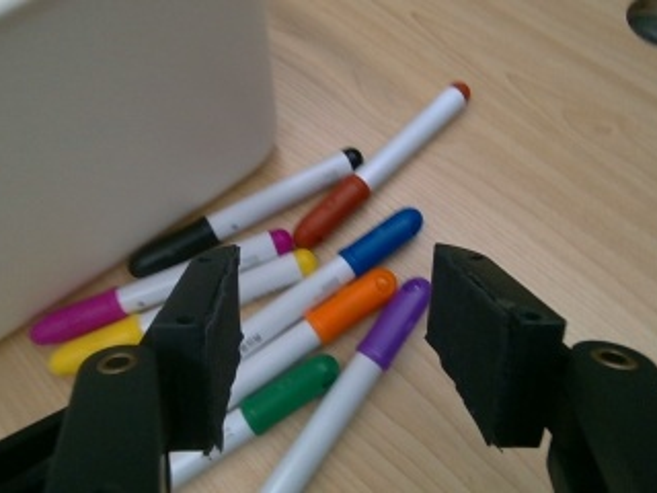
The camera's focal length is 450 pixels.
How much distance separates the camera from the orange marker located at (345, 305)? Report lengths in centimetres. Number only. 20.9
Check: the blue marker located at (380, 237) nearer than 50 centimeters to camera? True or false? true
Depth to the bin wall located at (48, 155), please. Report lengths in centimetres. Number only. 13.4
